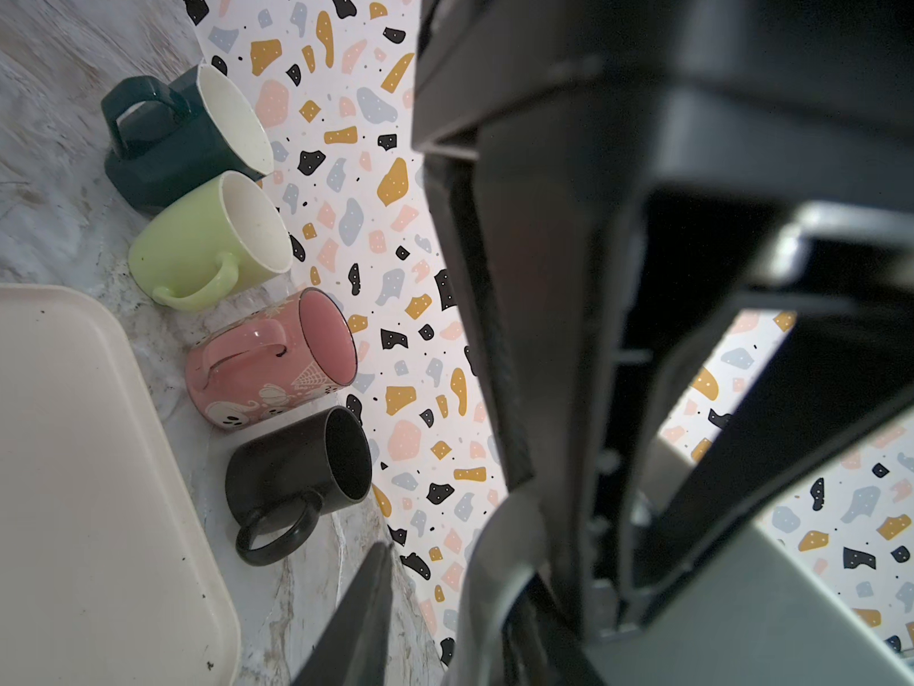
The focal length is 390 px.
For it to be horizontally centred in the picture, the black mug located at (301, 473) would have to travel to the right.
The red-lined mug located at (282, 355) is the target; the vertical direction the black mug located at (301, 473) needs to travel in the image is up.
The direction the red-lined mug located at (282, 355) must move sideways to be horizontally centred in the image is right.
